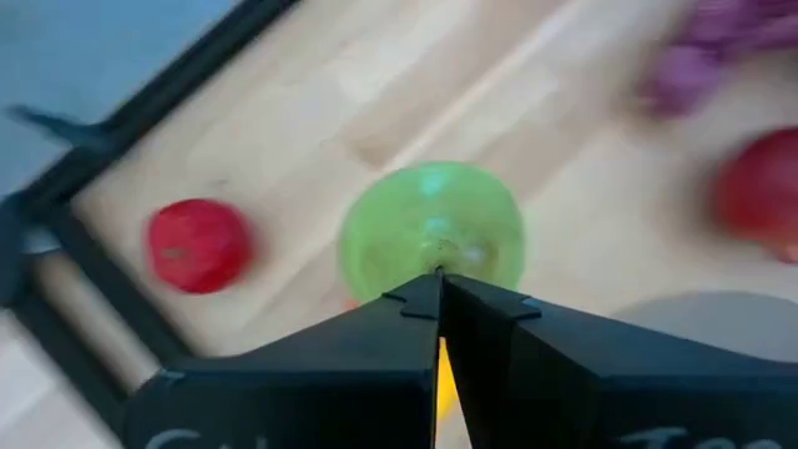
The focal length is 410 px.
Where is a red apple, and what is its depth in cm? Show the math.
Position in the image: (197, 245)
Edges: (199, 200), (199, 293)
Apparent size = 293 - 200 = 93 px
Physical size ≈ 6.1 cm
Depth = focal length * physical size / apparent size = 410 * 6.1 / 93 = 26.9 cm
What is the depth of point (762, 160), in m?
0.253
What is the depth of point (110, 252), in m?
0.305
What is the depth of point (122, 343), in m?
0.292
